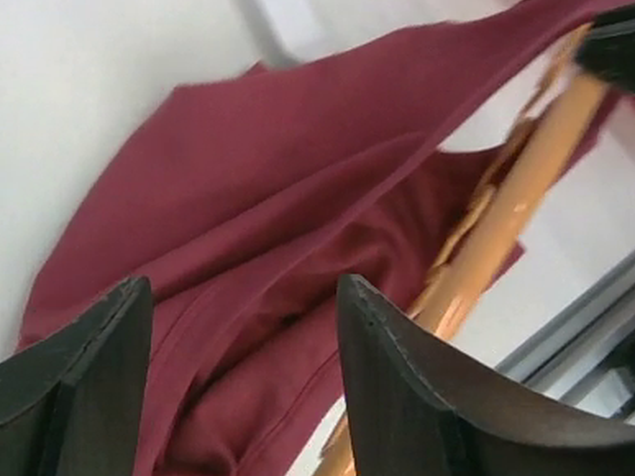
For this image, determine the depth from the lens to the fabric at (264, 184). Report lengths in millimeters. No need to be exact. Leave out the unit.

310

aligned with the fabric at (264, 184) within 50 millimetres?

no

